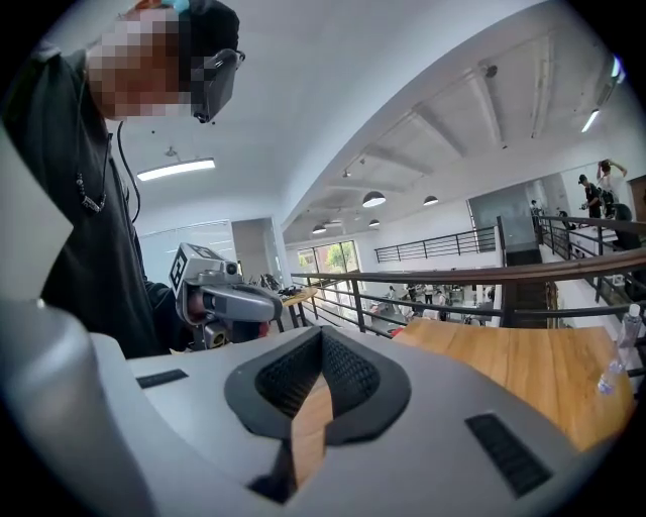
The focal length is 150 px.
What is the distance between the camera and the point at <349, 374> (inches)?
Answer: roughly 3.1 in
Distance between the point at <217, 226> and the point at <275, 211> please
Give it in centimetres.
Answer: roughly 99.2 cm
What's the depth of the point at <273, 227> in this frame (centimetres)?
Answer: roughly 250.9 cm
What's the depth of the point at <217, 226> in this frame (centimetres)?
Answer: roughly 215.8 cm
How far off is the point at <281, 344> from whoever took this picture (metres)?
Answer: roughly 0.082 m
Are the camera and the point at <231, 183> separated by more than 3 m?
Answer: no
